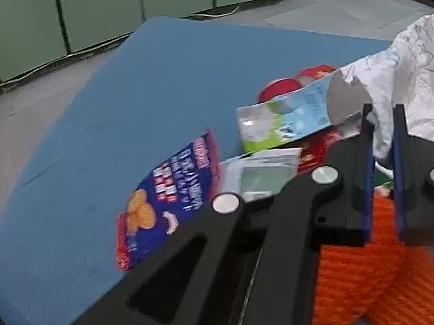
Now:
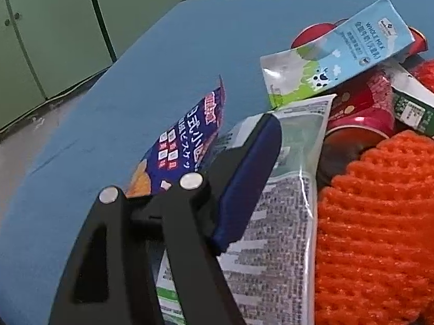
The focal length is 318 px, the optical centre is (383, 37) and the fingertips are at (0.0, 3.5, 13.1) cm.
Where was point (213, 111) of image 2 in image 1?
[206, 156]
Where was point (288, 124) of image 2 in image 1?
[266, 172]
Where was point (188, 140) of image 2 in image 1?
[184, 178]
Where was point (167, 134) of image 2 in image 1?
[162, 170]
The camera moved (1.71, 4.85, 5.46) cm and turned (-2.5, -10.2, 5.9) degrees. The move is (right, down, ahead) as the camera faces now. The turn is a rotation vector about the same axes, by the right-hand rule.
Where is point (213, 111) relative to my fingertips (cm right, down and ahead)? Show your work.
Same point in image 1: (206, 156)
Lens distortion: too large to triangulate
Estimated depth ≈ 17.8 cm
Right of the camera ≈ -10.9 cm
Down from the camera ≈ 4.7 cm
Offset = (right, down, depth) - fingertips = (-10.9, 4.7, 17.8) - (0.0, 3.5, 13.1) = (-10.9, 1.2, 4.7) cm
Between the fingers? no
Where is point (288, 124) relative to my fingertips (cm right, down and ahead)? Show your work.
Same point in image 1: (266, 172)
Lens distortion: too large to triangulate
Estimated depth ≈ 17.6 cm
Right of the camera ≈ -5.6 cm
Down from the camera ≈ 5.1 cm
Offset = (right, down, depth) - fingertips = (-5.6, 5.1, 17.6) - (0.0, 3.5, 13.1) = (-5.6, 1.6, 4.5) cm
Between the fingers? no
